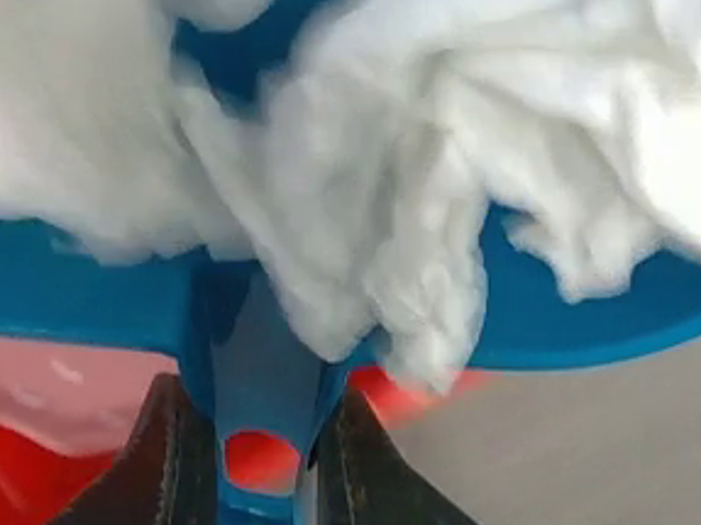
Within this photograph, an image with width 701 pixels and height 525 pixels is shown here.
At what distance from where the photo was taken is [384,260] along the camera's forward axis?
105 millimetres

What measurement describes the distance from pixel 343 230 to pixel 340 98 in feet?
0.051

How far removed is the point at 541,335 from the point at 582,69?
0.033m

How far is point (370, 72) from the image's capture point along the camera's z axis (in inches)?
3.71

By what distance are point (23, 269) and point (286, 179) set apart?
0.110 ft

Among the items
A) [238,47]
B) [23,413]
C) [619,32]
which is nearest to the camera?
[619,32]

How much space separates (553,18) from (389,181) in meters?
0.024

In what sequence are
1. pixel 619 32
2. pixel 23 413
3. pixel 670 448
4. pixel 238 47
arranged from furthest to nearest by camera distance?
pixel 23 413 > pixel 670 448 > pixel 238 47 > pixel 619 32

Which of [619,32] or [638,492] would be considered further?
[638,492]

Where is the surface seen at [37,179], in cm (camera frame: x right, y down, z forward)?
(-3.5, -0.9, 10.4)

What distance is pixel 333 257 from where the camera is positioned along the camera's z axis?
0.106 metres

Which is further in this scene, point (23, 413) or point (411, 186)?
point (23, 413)

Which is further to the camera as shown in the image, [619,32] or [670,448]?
[670,448]

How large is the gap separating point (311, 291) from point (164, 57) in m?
0.030

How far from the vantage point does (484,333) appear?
0.359ft

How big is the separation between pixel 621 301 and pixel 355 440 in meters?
0.033

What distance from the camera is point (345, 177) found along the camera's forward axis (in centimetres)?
10.2

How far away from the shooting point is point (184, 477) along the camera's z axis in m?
0.098

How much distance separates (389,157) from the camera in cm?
10.0

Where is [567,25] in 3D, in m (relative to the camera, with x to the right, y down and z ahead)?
(0.019, -0.021, 0.087)

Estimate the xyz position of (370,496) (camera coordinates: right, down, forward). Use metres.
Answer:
(0.002, 0.023, 0.093)

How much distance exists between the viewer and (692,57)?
0.082 metres

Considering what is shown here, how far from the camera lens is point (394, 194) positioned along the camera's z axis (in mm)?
102
